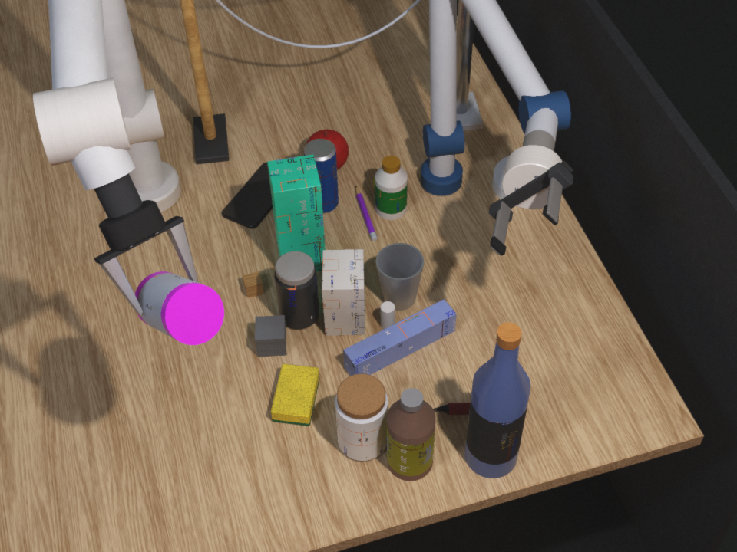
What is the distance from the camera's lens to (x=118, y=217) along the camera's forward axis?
1.223m

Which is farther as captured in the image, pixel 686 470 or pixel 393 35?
pixel 393 35

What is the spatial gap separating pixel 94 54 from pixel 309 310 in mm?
579

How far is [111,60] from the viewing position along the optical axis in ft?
5.351

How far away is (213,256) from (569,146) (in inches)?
29.64

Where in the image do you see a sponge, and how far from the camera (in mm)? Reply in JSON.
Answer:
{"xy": [295, 395], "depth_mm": 1584}

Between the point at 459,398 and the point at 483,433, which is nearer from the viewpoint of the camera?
the point at 483,433

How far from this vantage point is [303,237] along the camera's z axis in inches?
66.86

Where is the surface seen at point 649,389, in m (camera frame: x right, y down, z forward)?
(0.424, 0.171, 1.616)

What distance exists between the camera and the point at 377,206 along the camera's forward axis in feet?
6.021

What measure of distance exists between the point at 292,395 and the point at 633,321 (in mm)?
554

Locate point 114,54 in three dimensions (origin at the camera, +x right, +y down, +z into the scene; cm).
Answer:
(-38.6, -33.6, 162.4)

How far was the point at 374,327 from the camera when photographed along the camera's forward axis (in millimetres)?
1696

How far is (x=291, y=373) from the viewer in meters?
1.609

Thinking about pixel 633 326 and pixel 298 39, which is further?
pixel 298 39

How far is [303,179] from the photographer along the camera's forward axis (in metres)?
1.624

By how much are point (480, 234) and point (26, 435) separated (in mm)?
797

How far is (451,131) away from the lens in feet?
5.860
